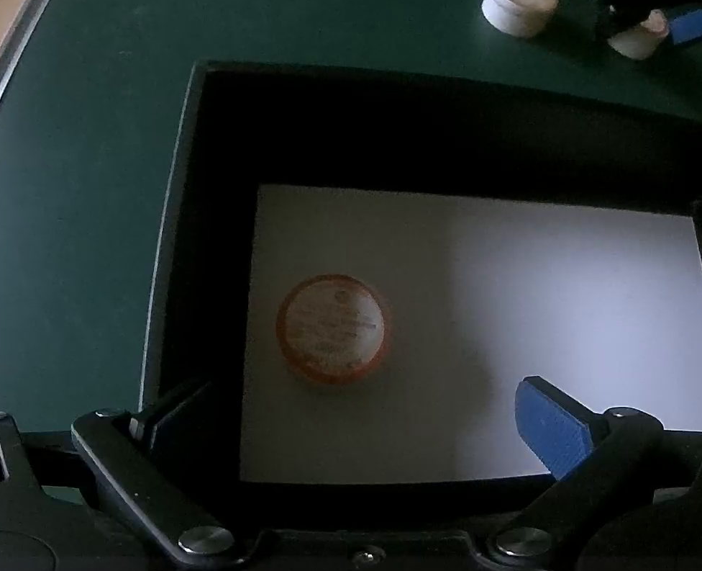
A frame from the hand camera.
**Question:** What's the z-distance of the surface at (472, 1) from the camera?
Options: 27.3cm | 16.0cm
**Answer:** 27.3cm

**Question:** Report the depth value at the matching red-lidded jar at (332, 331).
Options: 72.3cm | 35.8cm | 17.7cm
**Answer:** 17.7cm

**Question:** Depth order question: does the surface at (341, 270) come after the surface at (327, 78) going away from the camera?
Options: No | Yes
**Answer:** Yes

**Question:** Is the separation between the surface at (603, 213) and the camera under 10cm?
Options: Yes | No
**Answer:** No

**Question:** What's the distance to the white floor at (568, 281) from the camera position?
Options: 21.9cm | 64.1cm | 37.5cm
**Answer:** 21.9cm

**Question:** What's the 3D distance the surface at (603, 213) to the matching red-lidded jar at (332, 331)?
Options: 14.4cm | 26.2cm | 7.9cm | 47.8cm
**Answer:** 14.4cm

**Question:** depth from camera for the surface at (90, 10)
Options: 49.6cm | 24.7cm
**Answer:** 24.7cm

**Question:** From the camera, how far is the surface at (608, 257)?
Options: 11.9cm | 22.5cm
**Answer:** 22.5cm

